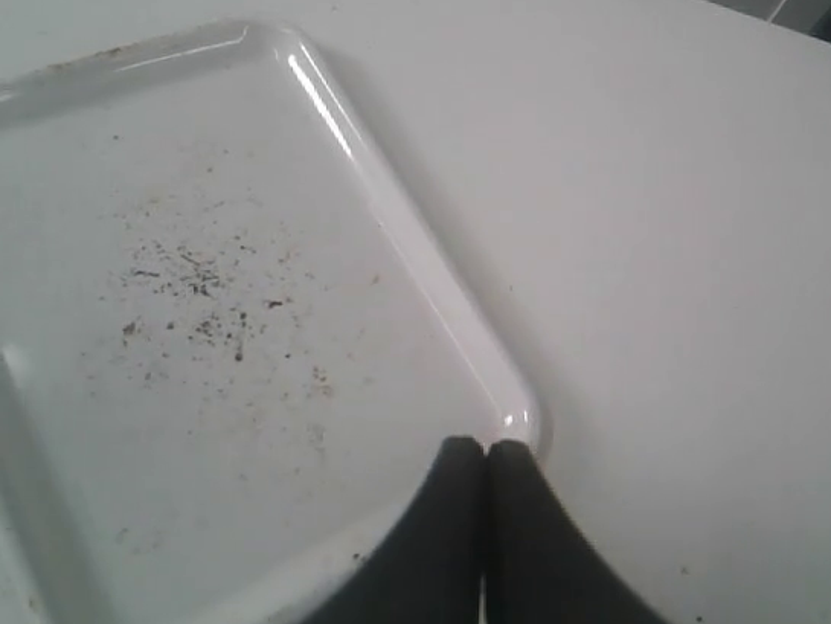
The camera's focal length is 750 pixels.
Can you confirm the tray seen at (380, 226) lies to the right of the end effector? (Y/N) N
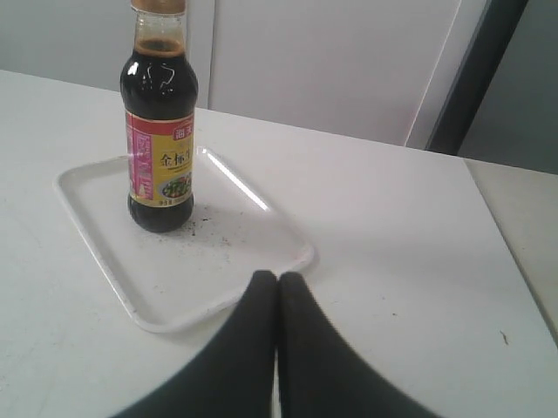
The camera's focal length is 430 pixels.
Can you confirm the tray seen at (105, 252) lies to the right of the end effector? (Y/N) N
